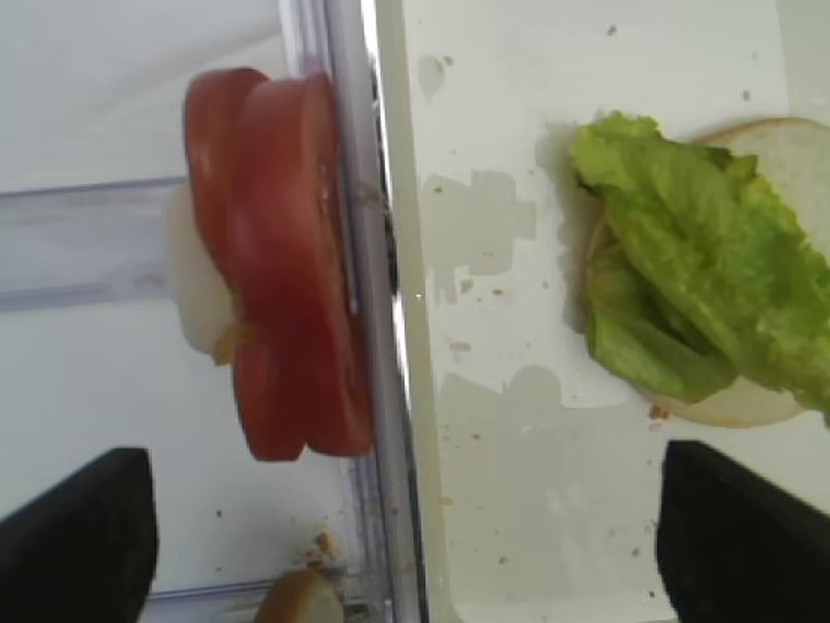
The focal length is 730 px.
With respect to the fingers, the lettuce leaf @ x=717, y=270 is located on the right.
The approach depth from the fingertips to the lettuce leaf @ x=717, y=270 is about 7 centimeters.
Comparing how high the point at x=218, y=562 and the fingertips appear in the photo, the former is lower.
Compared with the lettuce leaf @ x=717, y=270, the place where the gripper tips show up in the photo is lower.
